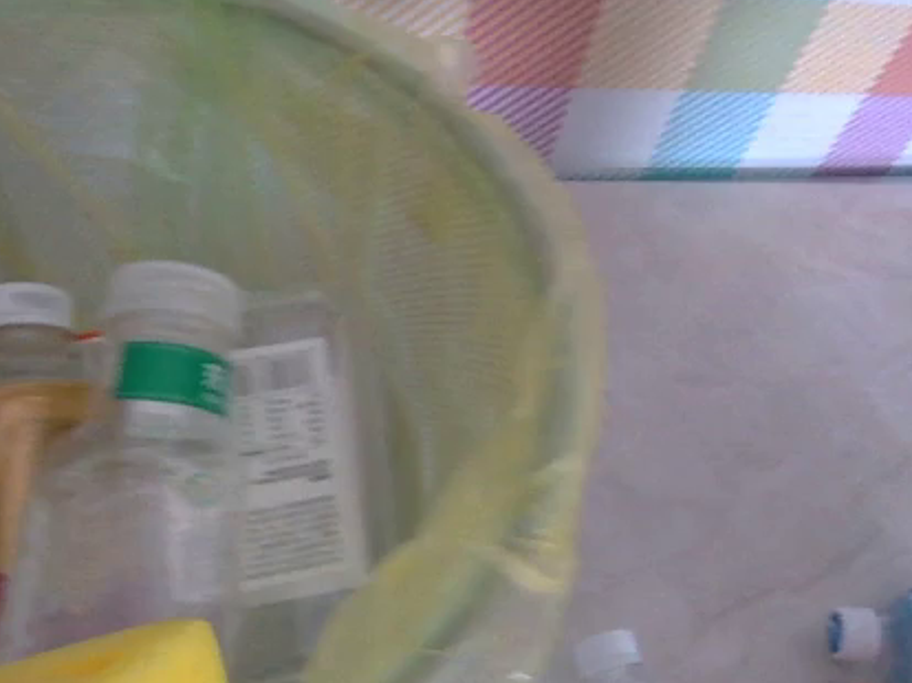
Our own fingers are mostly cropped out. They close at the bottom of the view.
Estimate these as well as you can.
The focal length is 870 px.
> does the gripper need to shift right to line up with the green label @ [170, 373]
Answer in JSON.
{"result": false}
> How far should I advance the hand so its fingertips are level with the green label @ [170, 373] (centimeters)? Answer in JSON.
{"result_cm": 16.3}
